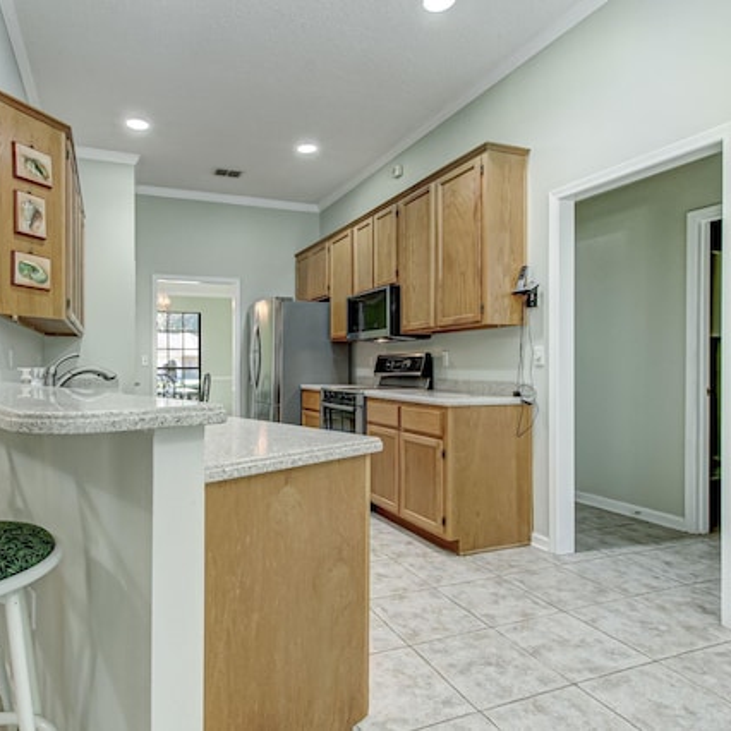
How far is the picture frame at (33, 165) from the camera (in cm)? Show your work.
Endpoints: (14, 142), (52, 187)
Real size ≈ 27.7 cm
Size in pixels = sqrt((52 - 14)^2 + (187 - 142)^2) = 59 px
Focal length ≈ 540 px
Distance from the camera = focal length * real size / size in pixels = 540 * 27.7 / 59 = 253.5 cm
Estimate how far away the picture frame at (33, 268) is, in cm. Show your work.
Endpoints: (11, 270), (51, 270)
Real size ≈ 18.4 cm
Size in pixels = 51 - 11 = 40 px
Distance from the camera = focal length * real size / size in pixels = 540 * 18.4 / 40 = 248.4 cm
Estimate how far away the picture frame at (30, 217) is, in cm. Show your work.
Endpoints: (30, 193), (30, 236)
Real size ≈ 20.3 cm
Size in pixels = 236 - 193 = 43 px
Distance from the camera = focal length * real size / size in pixels = 540 * 20.3 / 43 = 254.9 cm
